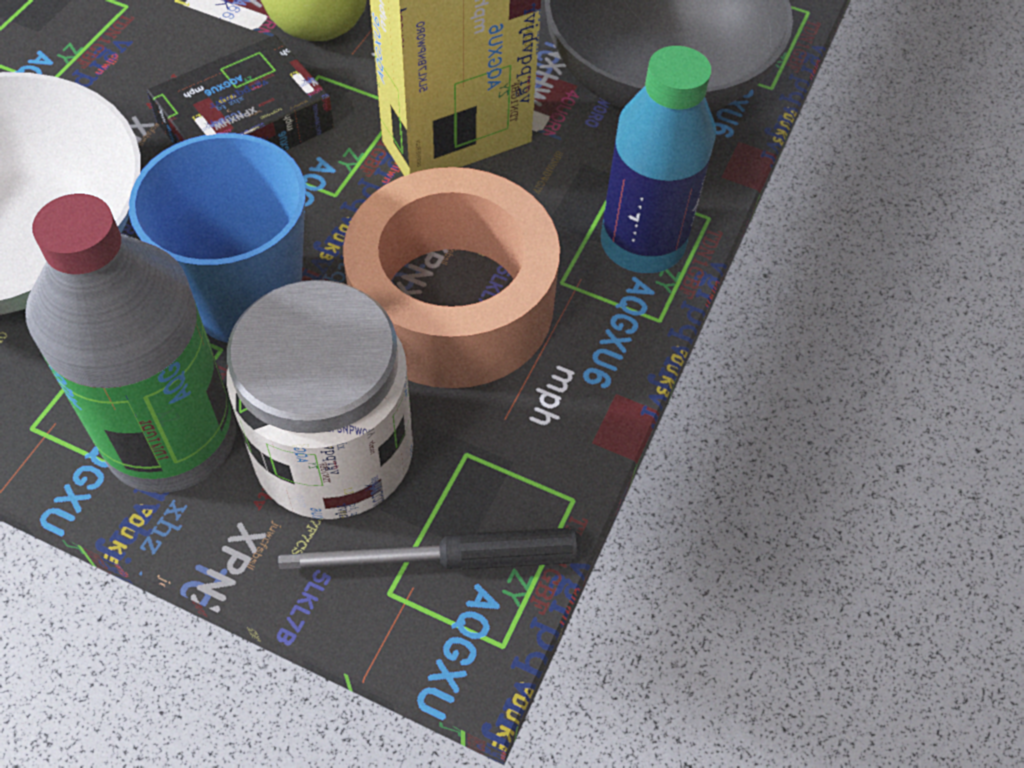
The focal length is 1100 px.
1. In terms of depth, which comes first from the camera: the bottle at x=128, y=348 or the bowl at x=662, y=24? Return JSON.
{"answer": "bottle"}
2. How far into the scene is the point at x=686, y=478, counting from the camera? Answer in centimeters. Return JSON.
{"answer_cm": 138.3}
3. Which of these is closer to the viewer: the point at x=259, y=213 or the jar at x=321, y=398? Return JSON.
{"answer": "jar at x=321, y=398"}
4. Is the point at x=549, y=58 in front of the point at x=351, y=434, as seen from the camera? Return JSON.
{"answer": false}
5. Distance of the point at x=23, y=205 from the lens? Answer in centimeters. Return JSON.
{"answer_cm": 63.1}
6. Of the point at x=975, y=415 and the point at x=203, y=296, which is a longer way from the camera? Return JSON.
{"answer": "point at x=975, y=415"}
